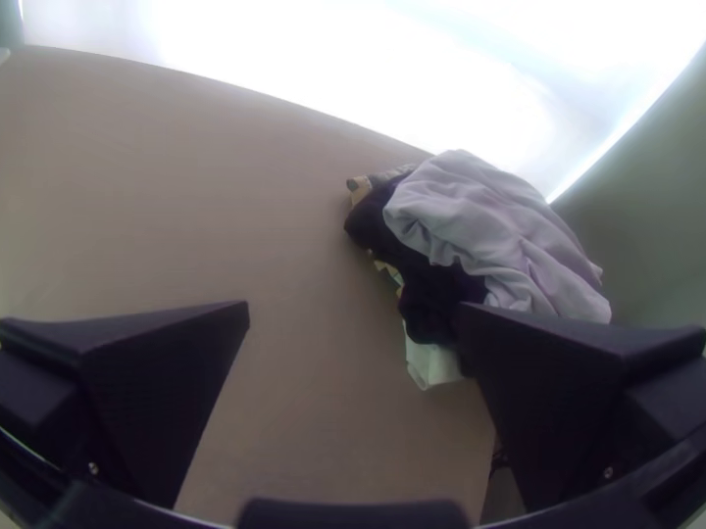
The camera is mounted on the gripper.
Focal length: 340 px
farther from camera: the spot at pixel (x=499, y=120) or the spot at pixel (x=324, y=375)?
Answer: the spot at pixel (x=499, y=120)
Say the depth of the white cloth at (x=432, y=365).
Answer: around 14.3 inches
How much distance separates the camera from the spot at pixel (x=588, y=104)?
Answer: around 21.6 inches
